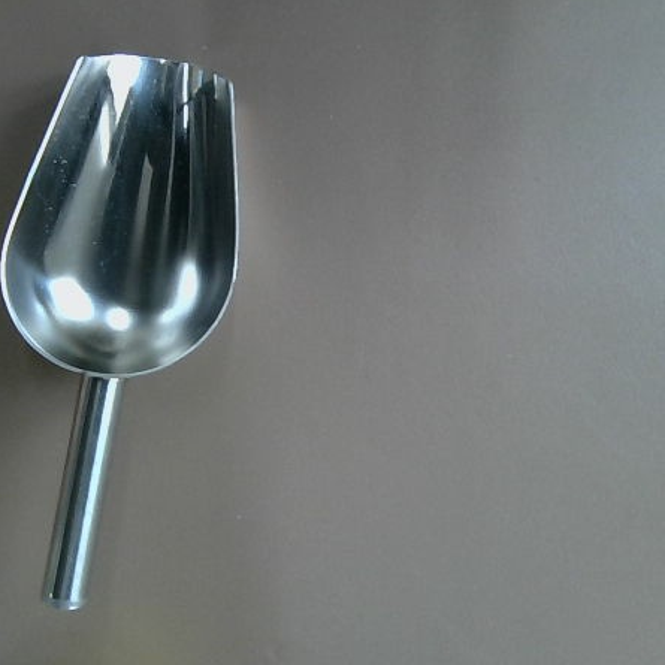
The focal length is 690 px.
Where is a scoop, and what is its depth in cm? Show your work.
Pixel: (120, 247)
Edge pixels: (2, 290), (180, 356)
Apparent span = √((180 - 2)² + (356 - 290)²) = 190 px
Physical span ≈ 8.0 cm
Depth = focal length · physical span / apparent span = 690 · 8.0 / 190 = 29.1 cm
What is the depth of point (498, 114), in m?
0.311
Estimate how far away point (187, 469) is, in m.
0.325
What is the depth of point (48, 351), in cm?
29.4
